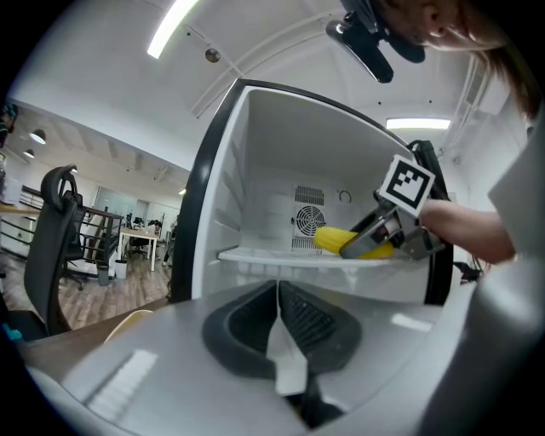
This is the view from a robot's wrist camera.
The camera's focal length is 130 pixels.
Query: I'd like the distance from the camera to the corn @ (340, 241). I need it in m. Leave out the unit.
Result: 0.219
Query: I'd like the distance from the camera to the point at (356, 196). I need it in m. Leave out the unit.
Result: 0.377
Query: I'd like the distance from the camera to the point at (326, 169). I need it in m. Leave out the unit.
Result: 0.324
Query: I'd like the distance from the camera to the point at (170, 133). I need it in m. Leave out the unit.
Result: 1.839
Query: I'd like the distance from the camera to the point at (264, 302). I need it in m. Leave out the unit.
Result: 0.088
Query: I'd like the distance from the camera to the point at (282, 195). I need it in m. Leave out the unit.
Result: 0.341
